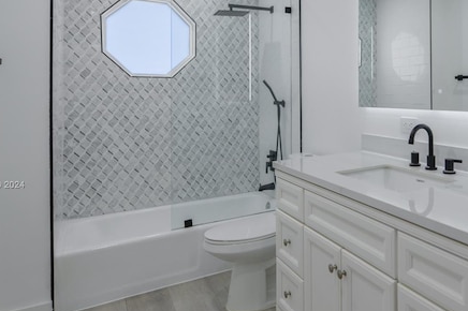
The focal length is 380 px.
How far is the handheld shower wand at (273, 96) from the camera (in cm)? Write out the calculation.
Opposite edges: (262, 80), (285, 106)
Real size ≈ 27.2 cm
Apparent size = √((285 − 262)² + (106 − 80)²) = 35 px
Distance = focal length × real size / apparent size = 380 × 27.2 / 35 = 295.3 cm
